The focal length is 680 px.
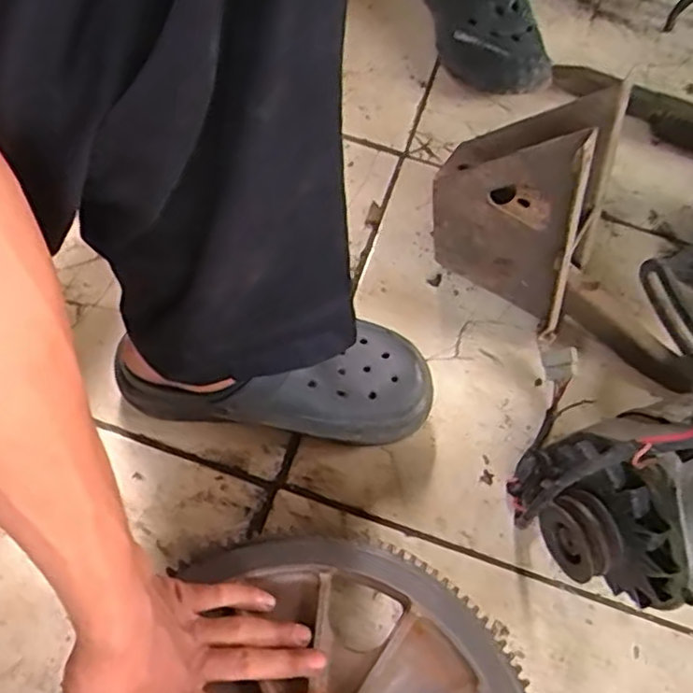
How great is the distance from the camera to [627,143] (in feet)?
2.96

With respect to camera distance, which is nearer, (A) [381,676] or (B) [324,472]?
(A) [381,676]

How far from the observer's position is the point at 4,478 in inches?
11.09

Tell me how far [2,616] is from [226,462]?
0.680 feet

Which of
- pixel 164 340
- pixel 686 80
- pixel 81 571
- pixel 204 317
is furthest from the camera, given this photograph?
pixel 686 80

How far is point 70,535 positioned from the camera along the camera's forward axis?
311 millimetres

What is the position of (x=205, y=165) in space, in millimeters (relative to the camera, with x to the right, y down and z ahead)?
(-64, -82, 305)

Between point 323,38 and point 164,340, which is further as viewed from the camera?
point 164,340

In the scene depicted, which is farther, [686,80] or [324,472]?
[686,80]

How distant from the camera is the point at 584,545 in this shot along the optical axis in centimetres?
51.2

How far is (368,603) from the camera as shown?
1.821ft

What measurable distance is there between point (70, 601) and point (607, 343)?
0.56 meters

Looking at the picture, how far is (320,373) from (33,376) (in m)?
0.31

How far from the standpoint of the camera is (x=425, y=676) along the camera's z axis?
455mm

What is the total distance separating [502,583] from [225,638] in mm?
254

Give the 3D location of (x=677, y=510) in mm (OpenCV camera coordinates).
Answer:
(227, 112, 463)

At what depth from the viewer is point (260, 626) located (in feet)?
1.47

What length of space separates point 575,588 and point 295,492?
255 mm

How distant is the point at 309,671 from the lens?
1.438 feet

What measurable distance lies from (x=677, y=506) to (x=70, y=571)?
1.257ft

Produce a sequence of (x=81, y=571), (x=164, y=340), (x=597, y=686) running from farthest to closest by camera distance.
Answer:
(x=597, y=686) > (x=164, y=340) > (x=81, y=571)

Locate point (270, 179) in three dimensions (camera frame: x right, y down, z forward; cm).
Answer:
(-3.7, -8.2, 33.1)

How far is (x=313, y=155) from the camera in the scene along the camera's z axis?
332 mm
